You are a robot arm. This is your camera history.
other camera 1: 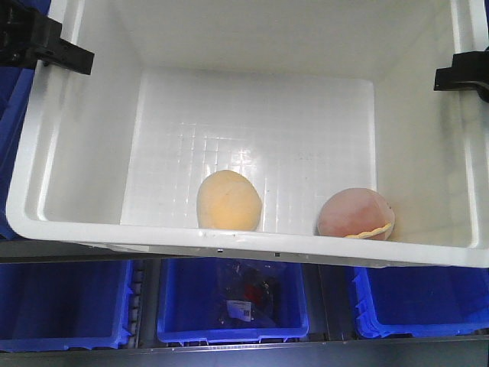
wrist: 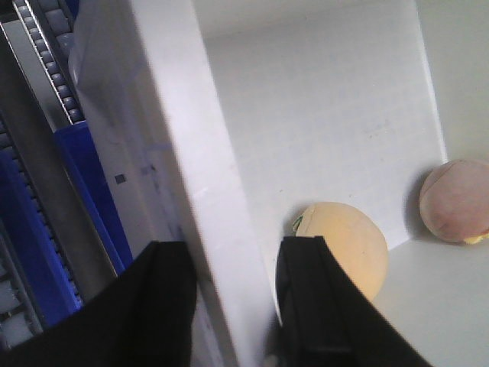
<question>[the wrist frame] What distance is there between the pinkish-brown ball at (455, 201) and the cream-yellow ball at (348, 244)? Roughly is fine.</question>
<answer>14cm or so.</answer>
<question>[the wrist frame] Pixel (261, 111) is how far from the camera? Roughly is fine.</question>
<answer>About 34cm.</answer>
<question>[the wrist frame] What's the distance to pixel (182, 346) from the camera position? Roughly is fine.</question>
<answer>Close to 8cm.</answer>
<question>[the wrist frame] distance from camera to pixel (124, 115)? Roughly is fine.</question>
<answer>I'd estimate 16cm.</answer>
